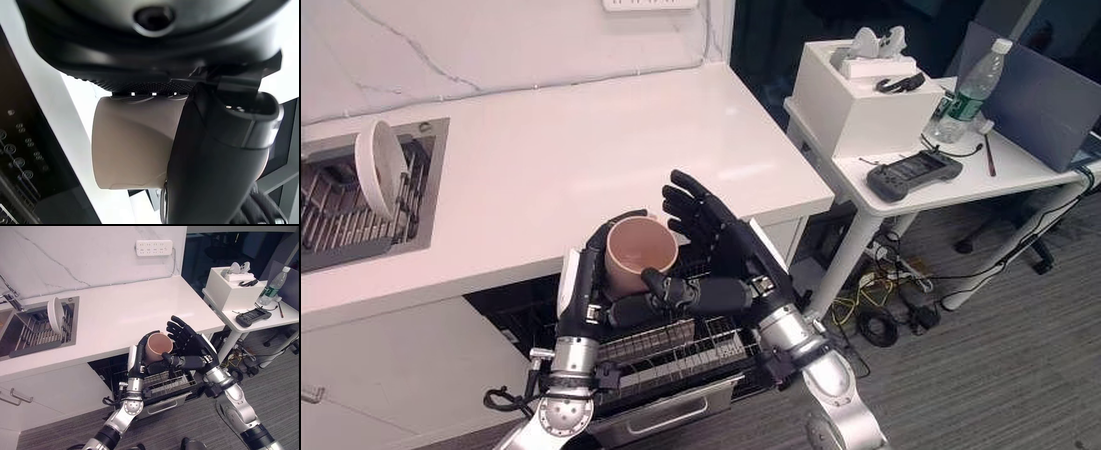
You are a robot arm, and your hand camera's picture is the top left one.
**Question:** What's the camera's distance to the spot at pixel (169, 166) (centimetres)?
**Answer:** Estimated at 8.6 cm.

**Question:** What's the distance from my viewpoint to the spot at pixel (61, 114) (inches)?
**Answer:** It's 7.5 in away.

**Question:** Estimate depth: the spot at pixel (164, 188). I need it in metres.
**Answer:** Roughly 0.092 m.

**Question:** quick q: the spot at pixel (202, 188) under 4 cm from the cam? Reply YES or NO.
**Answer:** NO.

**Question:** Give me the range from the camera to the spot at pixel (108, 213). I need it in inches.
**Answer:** It's about 10.6 in away.

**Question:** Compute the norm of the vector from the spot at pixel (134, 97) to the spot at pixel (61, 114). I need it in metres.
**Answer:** It's about 0.146 m.

